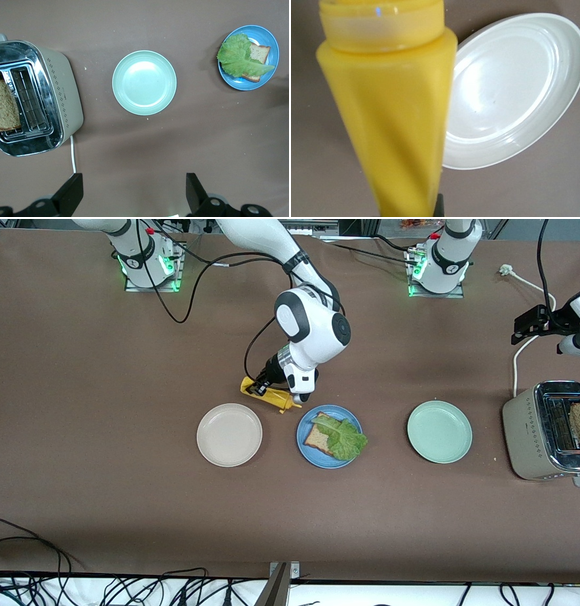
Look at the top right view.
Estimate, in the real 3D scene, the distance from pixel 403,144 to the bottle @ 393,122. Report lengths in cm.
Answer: 0.9cm
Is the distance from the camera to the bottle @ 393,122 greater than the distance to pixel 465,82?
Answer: no
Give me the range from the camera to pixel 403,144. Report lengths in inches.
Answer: 3.1in
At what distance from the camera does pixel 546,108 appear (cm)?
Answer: 32.5cm
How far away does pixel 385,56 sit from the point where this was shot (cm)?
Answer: 7.1cm
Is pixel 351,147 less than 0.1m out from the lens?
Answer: no
